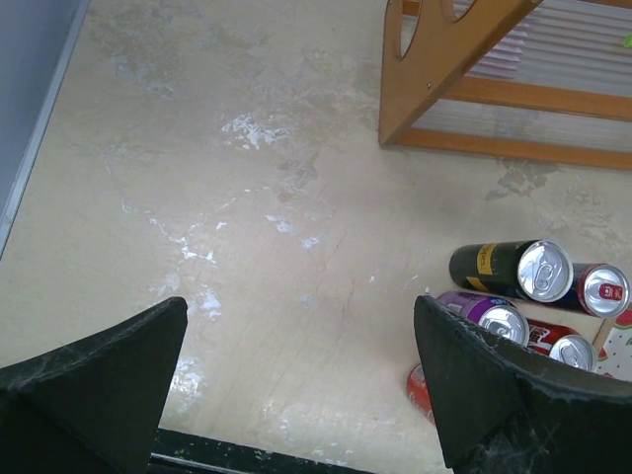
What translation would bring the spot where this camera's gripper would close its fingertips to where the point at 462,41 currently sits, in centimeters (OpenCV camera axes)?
(10.8, -16.4, 11.9)

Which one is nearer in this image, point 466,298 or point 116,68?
point 466,298

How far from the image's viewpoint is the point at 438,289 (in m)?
0.480

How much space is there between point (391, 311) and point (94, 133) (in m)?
0.406

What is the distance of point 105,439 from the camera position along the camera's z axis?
93mm

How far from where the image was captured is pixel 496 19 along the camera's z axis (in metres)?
0.227

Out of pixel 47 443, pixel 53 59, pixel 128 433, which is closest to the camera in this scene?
pixel 47 443

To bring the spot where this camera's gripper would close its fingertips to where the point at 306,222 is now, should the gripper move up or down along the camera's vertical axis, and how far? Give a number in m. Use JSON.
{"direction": "up", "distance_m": 0.046}

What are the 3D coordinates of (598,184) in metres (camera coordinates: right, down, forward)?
(0.379, -0.077, 0.517)

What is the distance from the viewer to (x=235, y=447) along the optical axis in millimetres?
441

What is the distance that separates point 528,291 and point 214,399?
1.151ft

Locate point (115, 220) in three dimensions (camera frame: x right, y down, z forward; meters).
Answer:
(-0.235, -0.022, 0.434)

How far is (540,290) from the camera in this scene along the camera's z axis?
0.340 meters

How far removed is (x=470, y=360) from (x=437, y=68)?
0.914ft

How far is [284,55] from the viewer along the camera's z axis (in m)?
0.470

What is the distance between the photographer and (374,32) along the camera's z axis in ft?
1.595

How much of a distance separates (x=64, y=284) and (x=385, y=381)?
38.7 cm

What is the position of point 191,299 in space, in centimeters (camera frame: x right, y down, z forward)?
(-14.9, 6.8, 44.1)

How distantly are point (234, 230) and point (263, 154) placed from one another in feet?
0.319

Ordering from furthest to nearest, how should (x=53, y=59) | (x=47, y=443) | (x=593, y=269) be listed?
(x=53, y=59), (x=593, y=269), (x=47, y=443)

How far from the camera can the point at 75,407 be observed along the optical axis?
0.082m

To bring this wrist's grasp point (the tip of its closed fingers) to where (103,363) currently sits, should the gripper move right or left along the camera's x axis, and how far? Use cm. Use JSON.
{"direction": "left", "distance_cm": 4.5}

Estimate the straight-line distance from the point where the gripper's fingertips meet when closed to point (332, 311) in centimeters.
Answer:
32.0

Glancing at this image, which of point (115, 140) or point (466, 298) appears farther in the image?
point (115, 140)

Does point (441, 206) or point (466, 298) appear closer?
point (466, 298)

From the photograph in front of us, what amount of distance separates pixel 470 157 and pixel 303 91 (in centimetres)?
22.9

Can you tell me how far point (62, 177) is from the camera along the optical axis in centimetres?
43.0
